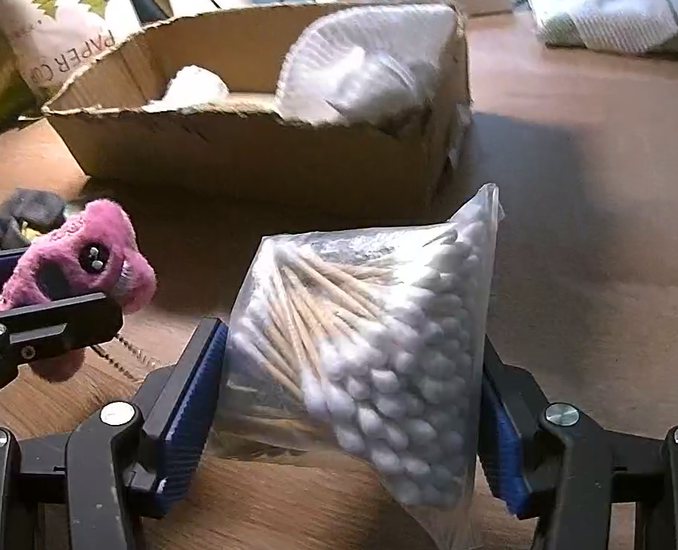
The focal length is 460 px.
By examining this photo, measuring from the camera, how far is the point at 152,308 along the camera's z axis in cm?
21.4

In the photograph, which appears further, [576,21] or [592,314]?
[576,21]

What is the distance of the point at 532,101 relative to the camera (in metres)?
0.261

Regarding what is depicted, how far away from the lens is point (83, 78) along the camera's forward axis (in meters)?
0.275

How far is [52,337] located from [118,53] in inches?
10.56

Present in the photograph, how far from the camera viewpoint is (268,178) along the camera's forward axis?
0.214 m

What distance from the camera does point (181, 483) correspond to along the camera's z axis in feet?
0.261

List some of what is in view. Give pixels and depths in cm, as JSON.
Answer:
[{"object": "white packet", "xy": [627, 25], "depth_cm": 26.3}, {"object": "toy", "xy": [78, 262], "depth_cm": 14.6}]

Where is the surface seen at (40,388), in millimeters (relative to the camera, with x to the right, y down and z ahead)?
(-150, 63, 192)

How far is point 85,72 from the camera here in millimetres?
276

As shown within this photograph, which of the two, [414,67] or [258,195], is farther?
[258,195]

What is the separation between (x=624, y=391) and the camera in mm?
144

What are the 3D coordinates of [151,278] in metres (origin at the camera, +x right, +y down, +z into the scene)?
(-0.068, 0.003, 0.158)

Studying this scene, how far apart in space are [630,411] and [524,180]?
0.130 meters

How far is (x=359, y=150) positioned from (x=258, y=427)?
115 mm

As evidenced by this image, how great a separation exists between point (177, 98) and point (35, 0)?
0.237m

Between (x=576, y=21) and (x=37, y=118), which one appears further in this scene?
(x=37, y=118)

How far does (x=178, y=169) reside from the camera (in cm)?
23.8
